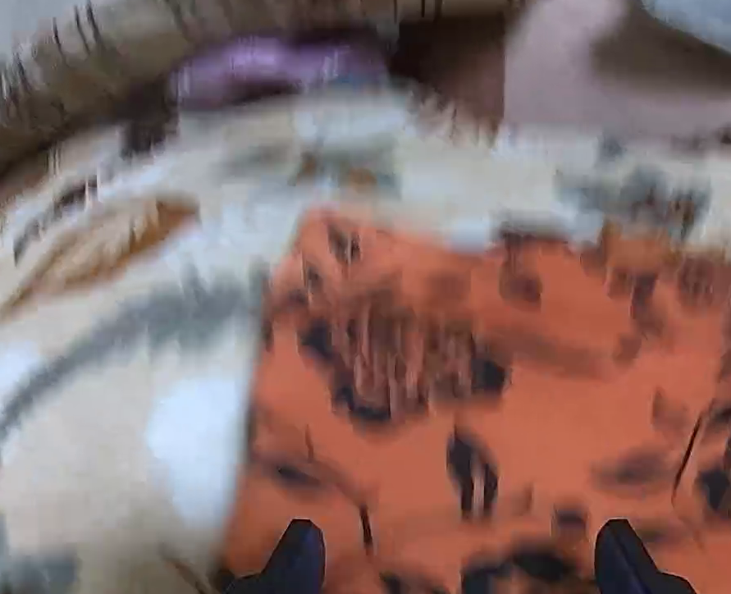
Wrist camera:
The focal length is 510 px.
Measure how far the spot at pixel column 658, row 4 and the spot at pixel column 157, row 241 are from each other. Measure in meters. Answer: About 0.481 meters
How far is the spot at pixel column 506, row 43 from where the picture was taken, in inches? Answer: About 18.6 inches
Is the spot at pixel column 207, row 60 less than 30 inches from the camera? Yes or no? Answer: Yes
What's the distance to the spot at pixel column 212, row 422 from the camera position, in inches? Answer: About 8.1 inches
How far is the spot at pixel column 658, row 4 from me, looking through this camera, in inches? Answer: About 14.6 inches
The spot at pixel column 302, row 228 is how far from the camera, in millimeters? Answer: About 239 millimeters
